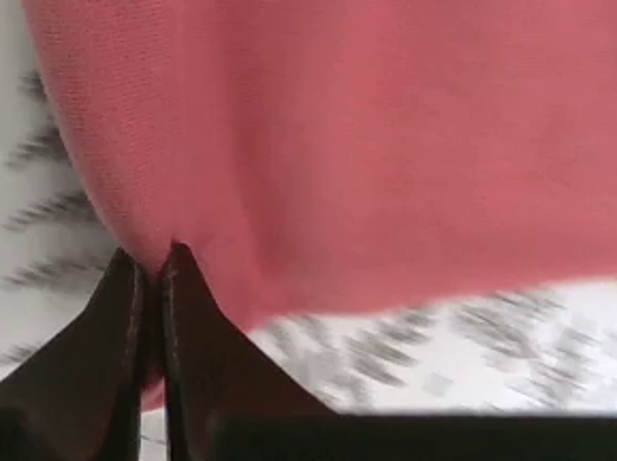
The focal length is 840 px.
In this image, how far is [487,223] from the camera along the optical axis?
0.185 meters

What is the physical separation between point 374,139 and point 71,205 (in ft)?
0.198

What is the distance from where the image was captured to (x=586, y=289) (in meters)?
0.209

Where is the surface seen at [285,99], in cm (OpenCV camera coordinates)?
(-0.5, -2.5, 15.8)

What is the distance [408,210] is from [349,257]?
1.5cm

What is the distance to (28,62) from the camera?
142 mm

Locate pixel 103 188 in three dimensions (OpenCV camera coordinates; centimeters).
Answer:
(-3.5, -0.7, 14.0)

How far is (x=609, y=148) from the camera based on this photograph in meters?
0.187

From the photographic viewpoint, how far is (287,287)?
0.585 ft

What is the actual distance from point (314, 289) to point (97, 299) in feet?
0.239

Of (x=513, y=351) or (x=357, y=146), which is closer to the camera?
(x=357, y=146)

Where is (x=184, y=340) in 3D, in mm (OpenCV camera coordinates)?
(-15, 13, 98)

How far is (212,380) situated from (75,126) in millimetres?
67

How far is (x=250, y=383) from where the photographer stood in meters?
0.088

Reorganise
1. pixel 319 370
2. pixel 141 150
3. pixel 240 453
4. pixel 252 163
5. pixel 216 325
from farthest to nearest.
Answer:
1. pixel 319 370
2. pixel 252 163
3. pixel 141 150
4. pixel 216 325
5. pixel 240 453

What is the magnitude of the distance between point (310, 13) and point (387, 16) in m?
0.015

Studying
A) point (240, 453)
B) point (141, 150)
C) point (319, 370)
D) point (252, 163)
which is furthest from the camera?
point (319, 370)

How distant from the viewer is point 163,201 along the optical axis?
14.3cm

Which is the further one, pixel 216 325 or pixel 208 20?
pixel 208 20

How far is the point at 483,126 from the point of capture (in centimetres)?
17.4

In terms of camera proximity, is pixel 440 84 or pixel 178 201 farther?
pixel 440 84

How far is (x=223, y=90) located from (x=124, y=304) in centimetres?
5.6

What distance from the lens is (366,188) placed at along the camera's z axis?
171 mm
